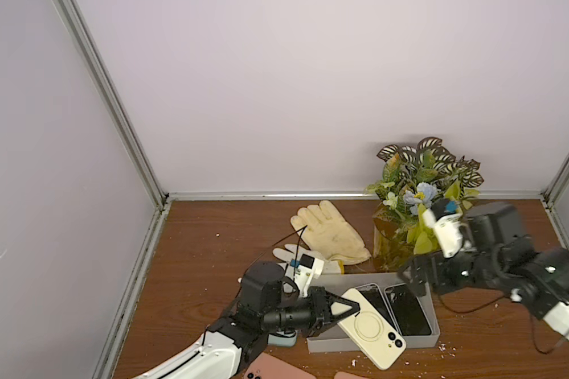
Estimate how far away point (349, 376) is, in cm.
88.4
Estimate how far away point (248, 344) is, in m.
0.624
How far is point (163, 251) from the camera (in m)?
1.128
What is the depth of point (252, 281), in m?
0.644
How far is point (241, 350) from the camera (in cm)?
60.8
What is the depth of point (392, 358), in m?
0.750
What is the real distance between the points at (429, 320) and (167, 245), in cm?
72.7
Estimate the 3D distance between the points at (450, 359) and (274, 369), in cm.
38.9
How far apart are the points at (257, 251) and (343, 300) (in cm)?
41.4
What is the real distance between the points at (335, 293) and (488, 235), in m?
0.324
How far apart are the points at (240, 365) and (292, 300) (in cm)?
13.9
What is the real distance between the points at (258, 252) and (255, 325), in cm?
46.2
